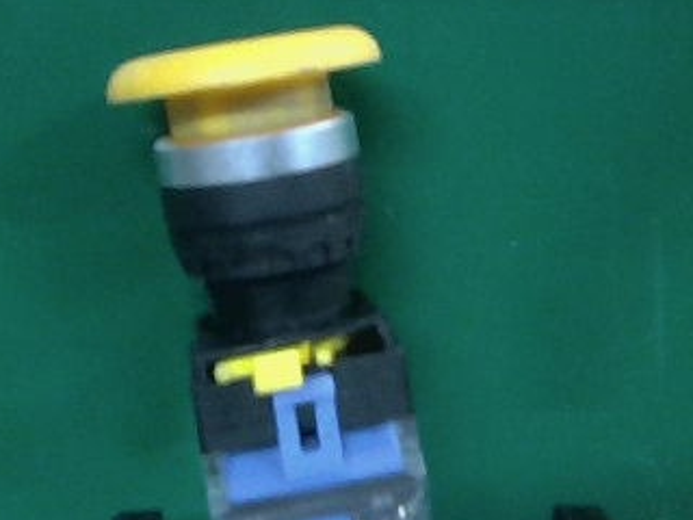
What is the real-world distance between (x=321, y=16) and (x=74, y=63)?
0.04m

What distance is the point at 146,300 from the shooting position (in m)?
0.16

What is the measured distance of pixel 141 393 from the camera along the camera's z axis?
160mm

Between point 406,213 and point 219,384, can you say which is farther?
point 406,213

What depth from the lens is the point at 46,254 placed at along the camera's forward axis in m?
0.15

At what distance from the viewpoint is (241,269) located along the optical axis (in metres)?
0.14

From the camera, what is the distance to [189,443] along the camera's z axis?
6.42 inches

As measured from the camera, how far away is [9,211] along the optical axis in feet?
0.50

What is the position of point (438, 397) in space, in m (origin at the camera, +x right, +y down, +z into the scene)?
(0.015, 0.022, 0.168)

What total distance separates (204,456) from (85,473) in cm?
3.0

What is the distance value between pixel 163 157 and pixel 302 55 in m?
0.02

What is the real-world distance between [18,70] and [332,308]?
59mm

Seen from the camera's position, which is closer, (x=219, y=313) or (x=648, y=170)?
(x=219, y=313)

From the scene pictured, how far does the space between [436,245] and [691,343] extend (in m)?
0.05

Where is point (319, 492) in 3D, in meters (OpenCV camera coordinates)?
(-0.004, 0.033, 0.145)

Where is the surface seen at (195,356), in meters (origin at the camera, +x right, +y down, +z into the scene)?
(-0.021, 0.013, 0.141)

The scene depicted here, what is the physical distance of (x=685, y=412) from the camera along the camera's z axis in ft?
0.57

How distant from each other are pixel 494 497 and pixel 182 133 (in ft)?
0.27

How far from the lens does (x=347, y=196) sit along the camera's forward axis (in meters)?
0.14

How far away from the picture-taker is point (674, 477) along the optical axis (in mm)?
177

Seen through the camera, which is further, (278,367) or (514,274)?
(514,274)
